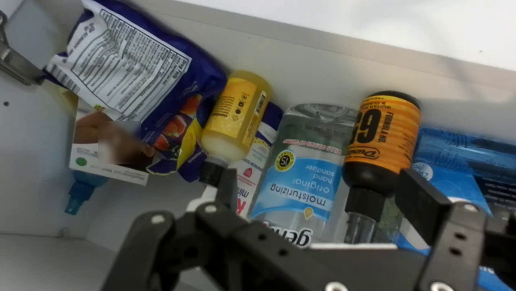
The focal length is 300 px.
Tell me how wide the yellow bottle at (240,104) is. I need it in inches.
I'd put it at 1.8 in.
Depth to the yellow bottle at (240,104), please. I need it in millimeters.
Estimated at 270 mm.
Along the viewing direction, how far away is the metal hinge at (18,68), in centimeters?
Around 27.0 cm.
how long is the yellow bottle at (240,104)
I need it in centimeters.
11.2 cm end to end.
